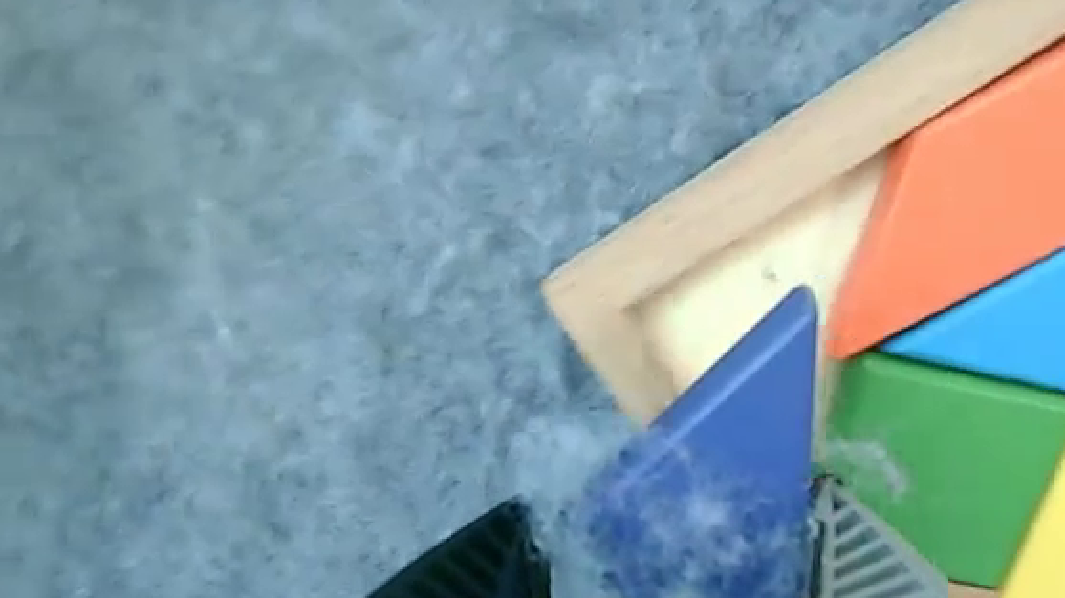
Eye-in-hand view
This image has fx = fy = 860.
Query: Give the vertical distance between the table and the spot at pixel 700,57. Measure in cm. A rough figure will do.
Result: 0cm
